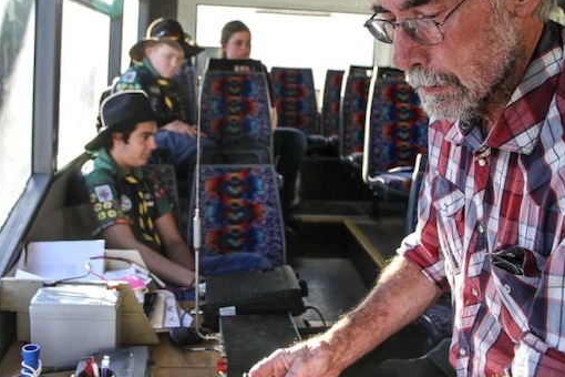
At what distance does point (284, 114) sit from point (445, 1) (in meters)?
6.29

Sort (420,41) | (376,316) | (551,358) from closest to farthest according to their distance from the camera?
(551,358), (420,41), (376,316)

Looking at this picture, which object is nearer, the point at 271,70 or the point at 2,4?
the point at 2,4

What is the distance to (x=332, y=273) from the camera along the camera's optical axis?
484 cm

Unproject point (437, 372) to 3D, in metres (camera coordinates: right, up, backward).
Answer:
(0.45, -0.53, -2.00)

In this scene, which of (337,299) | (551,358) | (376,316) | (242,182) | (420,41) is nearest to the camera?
(551,358)

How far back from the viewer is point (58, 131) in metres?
3.13

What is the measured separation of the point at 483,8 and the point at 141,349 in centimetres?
113

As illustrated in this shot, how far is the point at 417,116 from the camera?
17.4 feet

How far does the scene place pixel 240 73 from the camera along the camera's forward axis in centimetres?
421

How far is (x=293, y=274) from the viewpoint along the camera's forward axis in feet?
7.05

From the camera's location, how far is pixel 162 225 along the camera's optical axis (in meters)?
3.18

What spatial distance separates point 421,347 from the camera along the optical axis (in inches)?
128

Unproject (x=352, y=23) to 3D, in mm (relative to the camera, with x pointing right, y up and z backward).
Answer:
(858, 2007, -8114)

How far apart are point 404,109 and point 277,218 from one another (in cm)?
253

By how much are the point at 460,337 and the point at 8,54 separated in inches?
87.4

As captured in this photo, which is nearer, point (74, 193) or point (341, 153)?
point (74, 193)

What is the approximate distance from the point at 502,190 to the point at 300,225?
447 cm

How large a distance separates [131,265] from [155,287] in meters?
0.12

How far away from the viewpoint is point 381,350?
3.38 m

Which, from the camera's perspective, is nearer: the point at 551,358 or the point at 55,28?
the point at 551,358

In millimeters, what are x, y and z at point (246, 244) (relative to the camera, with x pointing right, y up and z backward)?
(-164, -252, -3085)

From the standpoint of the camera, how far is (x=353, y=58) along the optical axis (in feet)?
27.2
